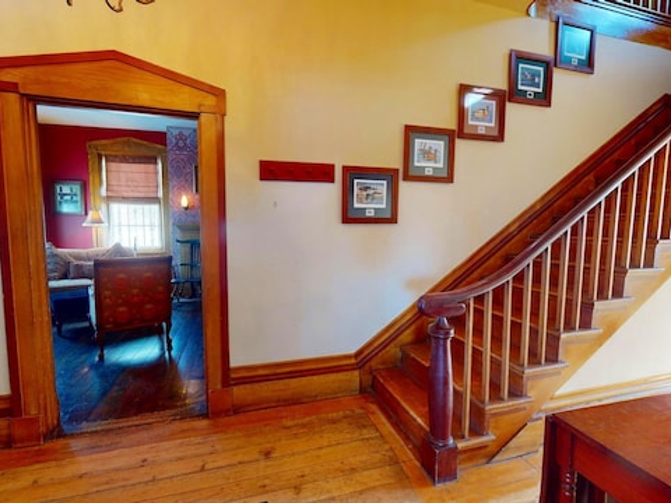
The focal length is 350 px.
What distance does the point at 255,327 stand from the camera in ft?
7.51

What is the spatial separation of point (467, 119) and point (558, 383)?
71.4 inches

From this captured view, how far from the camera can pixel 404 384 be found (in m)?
2.29

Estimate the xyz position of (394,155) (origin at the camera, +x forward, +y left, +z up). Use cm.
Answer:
(245, -41, 66)

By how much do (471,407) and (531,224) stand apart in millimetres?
1627

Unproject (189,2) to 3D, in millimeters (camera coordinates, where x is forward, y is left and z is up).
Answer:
(1993, 829, 1414)

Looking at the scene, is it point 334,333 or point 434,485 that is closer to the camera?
point 434,485

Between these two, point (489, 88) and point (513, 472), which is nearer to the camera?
point (513, 472)

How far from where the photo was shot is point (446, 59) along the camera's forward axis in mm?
2482

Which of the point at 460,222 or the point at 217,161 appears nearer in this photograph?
the point at 217,161

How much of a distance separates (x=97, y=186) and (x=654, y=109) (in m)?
7.42

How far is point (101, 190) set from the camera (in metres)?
5.98

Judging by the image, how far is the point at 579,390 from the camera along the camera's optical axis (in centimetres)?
214

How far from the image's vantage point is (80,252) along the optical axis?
16.5 feet

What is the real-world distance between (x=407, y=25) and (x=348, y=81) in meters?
0.58

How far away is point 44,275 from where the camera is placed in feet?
6.44

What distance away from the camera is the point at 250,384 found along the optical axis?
228 cm

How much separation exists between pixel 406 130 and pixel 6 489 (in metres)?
2.90

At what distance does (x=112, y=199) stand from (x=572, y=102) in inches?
260

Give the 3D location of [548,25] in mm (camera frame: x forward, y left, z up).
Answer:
(2689, -1620, 1718)

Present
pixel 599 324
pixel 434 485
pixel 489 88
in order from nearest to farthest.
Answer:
pixel 434 485, pixel 599 324, pixel 489 88

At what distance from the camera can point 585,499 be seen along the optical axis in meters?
0.97

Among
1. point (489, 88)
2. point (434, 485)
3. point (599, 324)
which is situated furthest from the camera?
point (489, 88)
